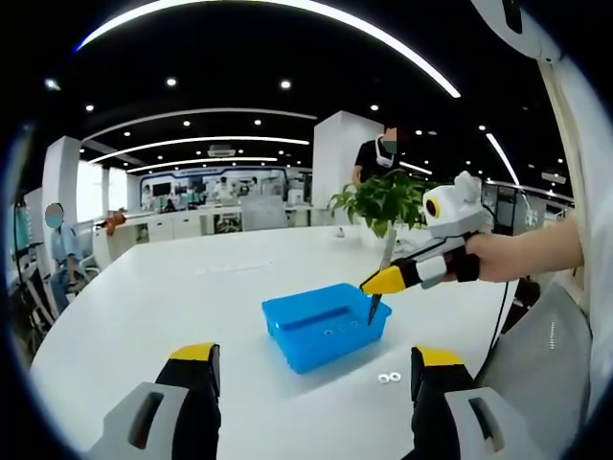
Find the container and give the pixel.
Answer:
[315, 322]

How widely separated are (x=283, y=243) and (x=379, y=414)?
761 millimetres

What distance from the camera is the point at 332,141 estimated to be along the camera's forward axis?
9.916 ft

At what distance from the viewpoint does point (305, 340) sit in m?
0.286

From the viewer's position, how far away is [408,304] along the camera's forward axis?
0.396 m

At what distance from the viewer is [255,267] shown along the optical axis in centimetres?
58.0

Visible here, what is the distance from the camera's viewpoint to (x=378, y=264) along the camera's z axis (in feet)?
2.121

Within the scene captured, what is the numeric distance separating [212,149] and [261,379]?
5639mm

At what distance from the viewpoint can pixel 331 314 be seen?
1.168 feet

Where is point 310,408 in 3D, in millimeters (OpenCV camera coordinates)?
(-8, 175, 173)

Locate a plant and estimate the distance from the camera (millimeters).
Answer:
(383,202), 683 millimeters

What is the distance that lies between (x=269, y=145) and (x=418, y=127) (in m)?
3.588

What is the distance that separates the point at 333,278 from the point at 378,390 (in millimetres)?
352

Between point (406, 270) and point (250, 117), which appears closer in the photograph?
point (406, 270)

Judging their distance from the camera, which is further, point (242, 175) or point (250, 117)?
point (242, 175)

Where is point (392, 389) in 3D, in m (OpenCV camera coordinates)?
(0.091, 0.172, 0.194)

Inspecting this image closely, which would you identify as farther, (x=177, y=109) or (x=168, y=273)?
(x=177, y=109)

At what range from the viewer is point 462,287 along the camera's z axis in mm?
456

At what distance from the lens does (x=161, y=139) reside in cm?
311.5
